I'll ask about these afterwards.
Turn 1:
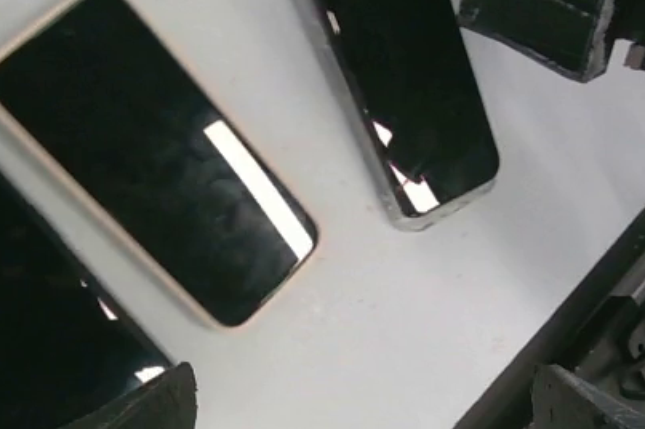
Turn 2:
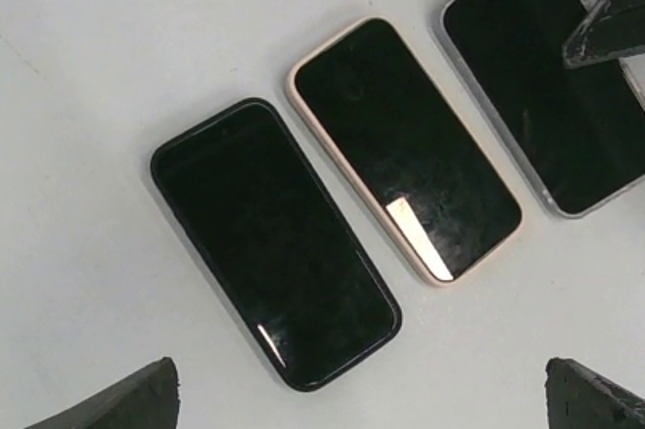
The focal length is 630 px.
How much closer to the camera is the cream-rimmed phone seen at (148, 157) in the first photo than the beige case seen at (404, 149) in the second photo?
0.082 m

